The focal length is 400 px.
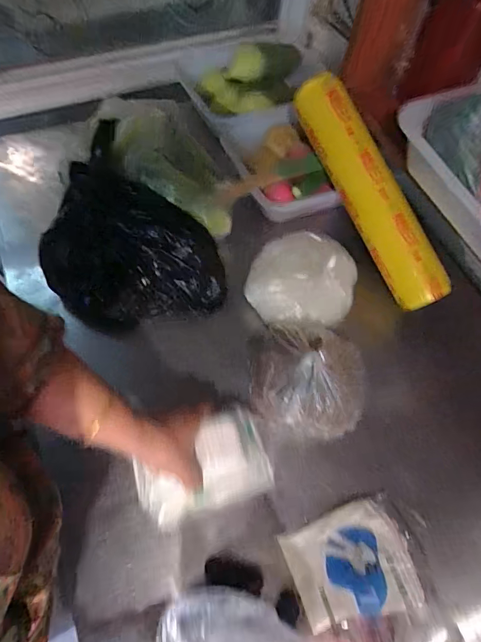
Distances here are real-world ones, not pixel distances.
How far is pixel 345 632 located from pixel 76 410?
391 millimetres

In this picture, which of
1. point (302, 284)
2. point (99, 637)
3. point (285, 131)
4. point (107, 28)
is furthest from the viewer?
point (107, 28)

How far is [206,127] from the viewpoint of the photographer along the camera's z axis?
2.787ft

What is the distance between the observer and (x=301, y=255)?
2.178 ft

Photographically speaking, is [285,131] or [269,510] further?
[285,131]

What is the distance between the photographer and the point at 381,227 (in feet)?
2.197

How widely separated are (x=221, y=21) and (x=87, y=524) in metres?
1.094

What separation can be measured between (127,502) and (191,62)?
97.0cm

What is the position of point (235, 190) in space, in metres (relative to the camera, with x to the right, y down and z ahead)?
(-0.008, -0.222, 0.687)

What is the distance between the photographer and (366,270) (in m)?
0.795

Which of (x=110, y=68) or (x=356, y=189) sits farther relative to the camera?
(x=110, y=68)

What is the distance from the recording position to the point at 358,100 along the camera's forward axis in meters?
0.717

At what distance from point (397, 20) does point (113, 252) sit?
23.08 inches

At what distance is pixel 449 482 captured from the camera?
25.38 inches

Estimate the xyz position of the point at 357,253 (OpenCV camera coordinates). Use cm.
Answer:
(23.0, -13.3, 79.7)

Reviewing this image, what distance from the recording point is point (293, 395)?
0.543 meters

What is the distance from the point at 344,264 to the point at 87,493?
53.2 centimetres

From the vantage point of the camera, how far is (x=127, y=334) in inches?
26.35

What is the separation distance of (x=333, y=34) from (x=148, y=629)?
124.5 centimetres

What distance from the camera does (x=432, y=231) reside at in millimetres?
727

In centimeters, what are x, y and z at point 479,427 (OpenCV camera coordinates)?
(39.7, 17.7, 67.1)

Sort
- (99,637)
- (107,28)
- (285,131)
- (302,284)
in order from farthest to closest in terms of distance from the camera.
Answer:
(107,28)
(285,131)
(302,284)
(99,637)
